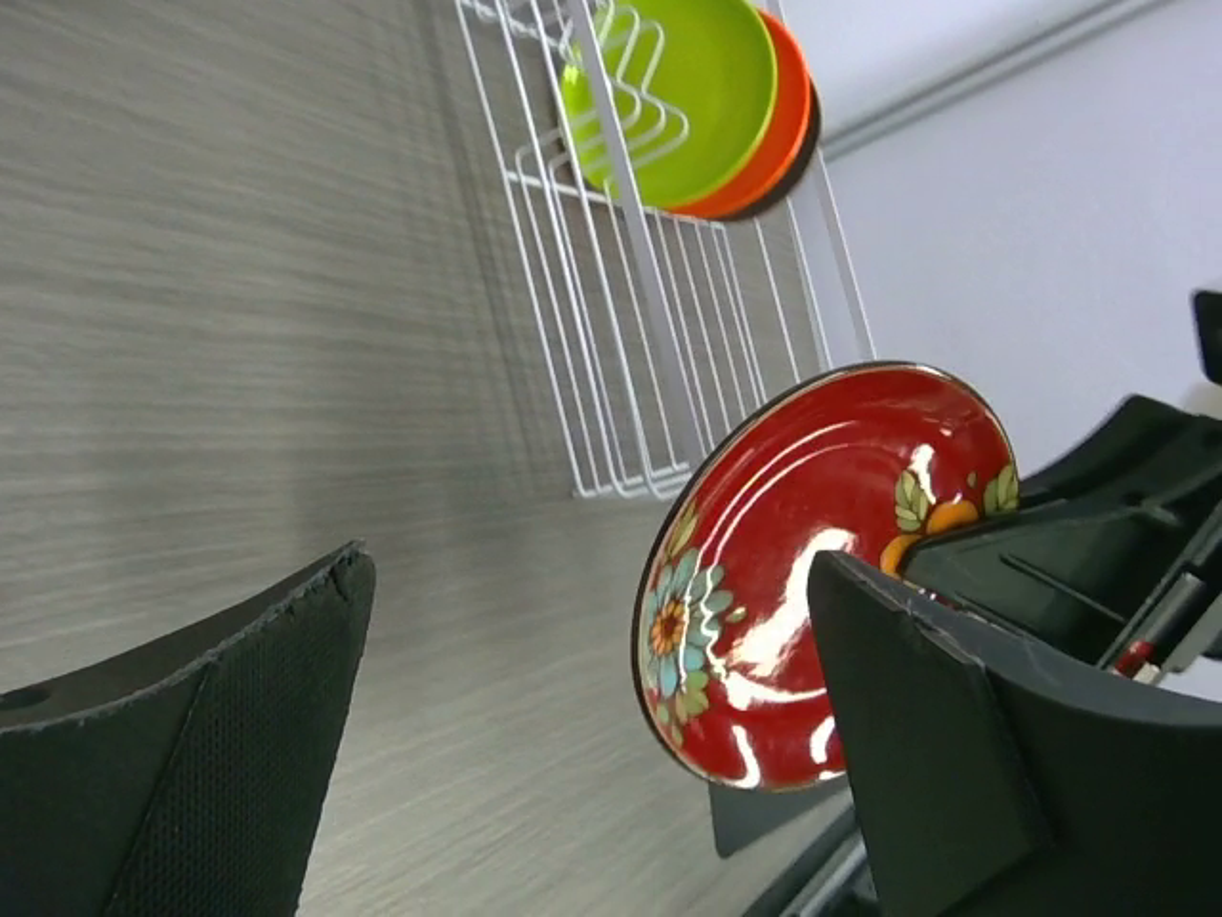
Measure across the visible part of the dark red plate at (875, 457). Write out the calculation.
Real size: about 15.0 cm
Opposite edges: (680, 759), (932, 369)
Size in pixels = sqrt((932 - 680)^2 + (759 - 369)^2) = 464 px
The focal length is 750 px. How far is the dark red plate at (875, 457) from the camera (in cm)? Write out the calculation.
Depth = focal length * real size / size in pixels = 750 * 15.0 / 464 = 24.2 cm
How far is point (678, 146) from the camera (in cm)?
49.2
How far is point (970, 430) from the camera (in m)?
0.255
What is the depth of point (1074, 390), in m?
0.760
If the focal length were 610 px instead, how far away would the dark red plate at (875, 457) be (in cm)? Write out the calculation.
Depth = focal length * real size / size in pixels = 610 * 15.0 / 464 = 19.7 cm
